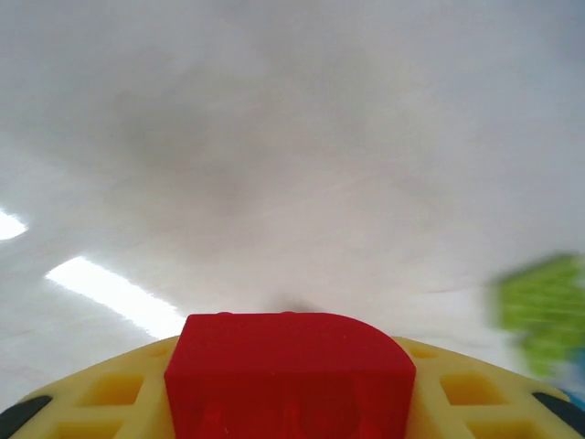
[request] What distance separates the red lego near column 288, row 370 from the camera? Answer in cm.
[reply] 6.3
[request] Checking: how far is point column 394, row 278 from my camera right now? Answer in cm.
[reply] 19.1
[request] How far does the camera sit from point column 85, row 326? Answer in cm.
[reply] 14.8
